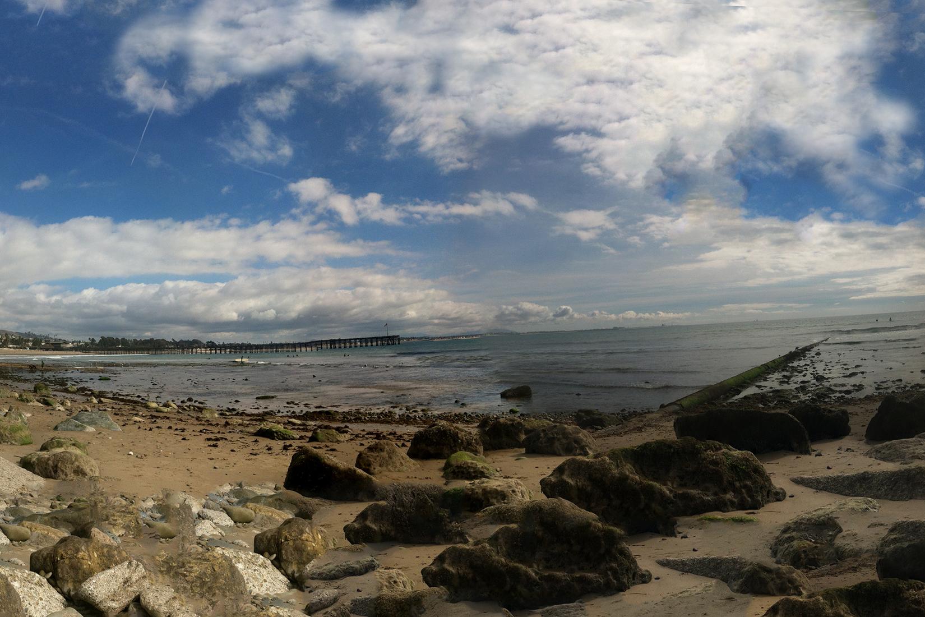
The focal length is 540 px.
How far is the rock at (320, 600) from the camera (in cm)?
515.2
